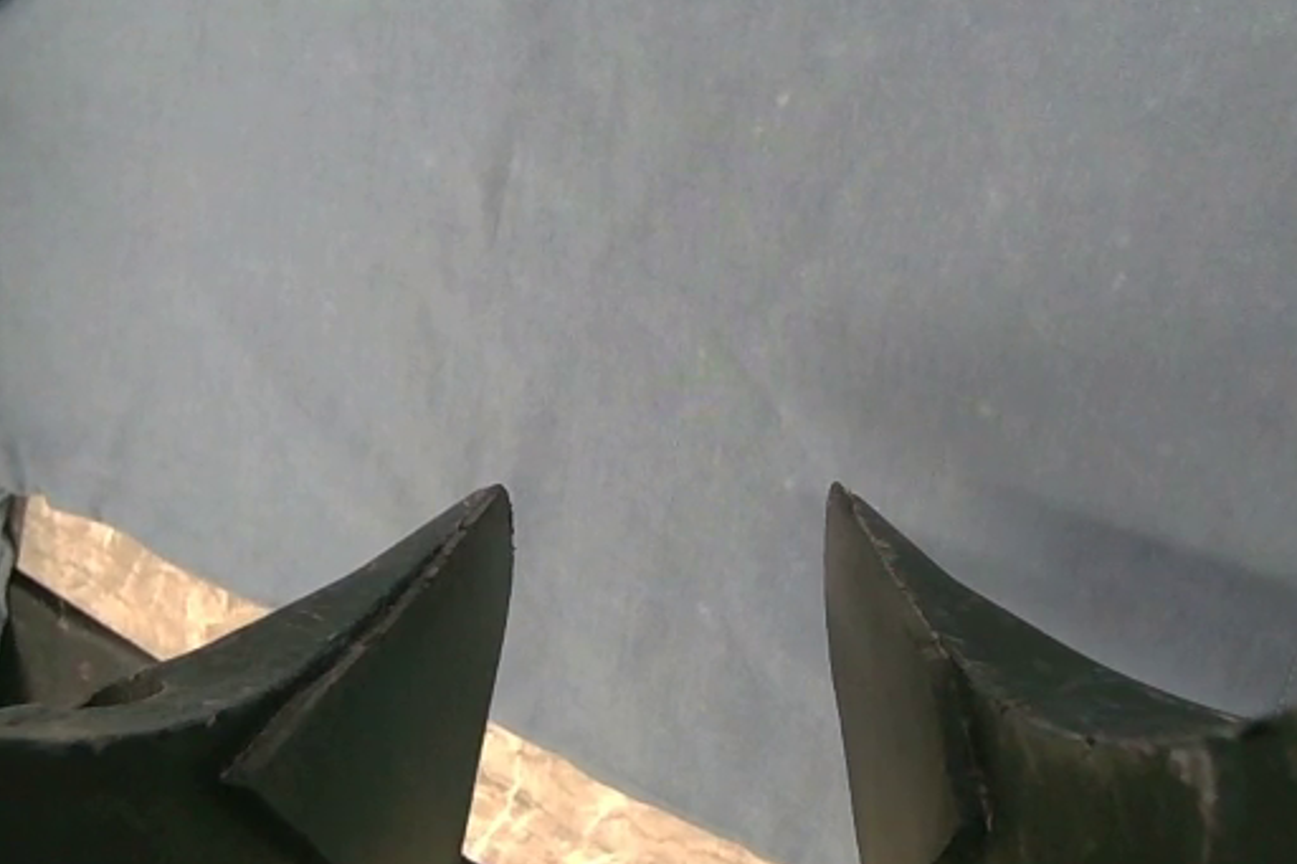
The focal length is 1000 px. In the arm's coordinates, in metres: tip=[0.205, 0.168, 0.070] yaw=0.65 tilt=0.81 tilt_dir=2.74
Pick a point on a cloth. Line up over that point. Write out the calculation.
Cloth: pixel (659, 160)
Going straight down, the gripper lands at: (814, 430)
Gap right in the image ≈ -0.035 m
Gap up in the image ≈ 0.053 m
Image right, in the arm's axes = (cos(yaw), sin(yaw)) = (cos(0.65), sin(0.65)) = (0.796, 0.605)
Image up, in the arm's axes = (-sin(yaw), cos(yaw)) = (-0.605, 0.796)
Move = gap right · image right + gap up · image up = -0.035 · (0.796, 0.605) + 0.053 · (-0.605, 0.796) = (-0.060, 0.021) m
New position = tip + move = (0.205, 0.168) + (-0.060, 0.021) = (0.145, 0.189) m
Distance to move = √((-0.060)² + 0.021²) = 0.064 m
Lined up to begin with (within 0.02 m)? 0.064 ≥ 0.02, so no
